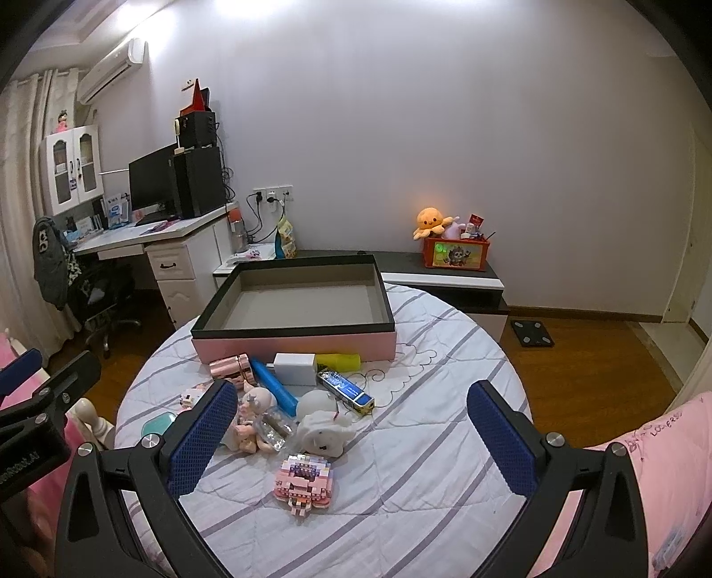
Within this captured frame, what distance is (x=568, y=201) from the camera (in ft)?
3.873

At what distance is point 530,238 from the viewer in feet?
4.450

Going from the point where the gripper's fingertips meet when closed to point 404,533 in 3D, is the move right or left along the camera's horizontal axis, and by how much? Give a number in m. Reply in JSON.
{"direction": "right", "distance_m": 0.044}

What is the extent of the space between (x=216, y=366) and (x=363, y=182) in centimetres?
130.3

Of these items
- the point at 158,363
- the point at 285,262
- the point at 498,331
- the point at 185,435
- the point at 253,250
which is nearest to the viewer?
the point at 185,435

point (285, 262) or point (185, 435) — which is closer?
point (185, 435)

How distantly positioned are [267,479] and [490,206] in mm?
1562

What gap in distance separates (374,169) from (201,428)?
1.458 m

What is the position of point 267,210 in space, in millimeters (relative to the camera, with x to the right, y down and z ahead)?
(-482, -551, 1480)

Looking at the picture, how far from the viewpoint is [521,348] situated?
1.340 metres

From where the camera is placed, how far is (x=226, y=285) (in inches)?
18.12

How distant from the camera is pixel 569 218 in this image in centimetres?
123.2

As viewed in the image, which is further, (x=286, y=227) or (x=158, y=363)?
(x=286, y=227)

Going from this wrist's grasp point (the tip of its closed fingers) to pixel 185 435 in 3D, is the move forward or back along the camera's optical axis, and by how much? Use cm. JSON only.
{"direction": "back", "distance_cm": 6.1}

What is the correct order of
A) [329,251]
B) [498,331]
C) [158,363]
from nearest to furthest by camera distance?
1. [158,363]
2. [498,331]
3. [329,251]

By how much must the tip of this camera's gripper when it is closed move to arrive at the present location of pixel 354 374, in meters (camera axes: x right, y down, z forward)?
(0.004, 0.053, 0.214)

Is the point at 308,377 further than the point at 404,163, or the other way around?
the point at 404,163

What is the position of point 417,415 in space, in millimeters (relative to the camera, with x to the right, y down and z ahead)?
(74, 122, 279)

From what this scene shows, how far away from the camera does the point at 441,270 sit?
131.5 centimetres

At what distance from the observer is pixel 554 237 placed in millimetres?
1315

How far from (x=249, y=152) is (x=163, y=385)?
1.446 m

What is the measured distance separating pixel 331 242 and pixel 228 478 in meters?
1.447

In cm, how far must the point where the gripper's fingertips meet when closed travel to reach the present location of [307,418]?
13.8

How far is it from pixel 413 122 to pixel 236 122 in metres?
0.990

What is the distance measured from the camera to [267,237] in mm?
1566

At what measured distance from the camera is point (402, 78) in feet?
3.368

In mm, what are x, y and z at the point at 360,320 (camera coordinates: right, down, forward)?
(16, 25, 436)
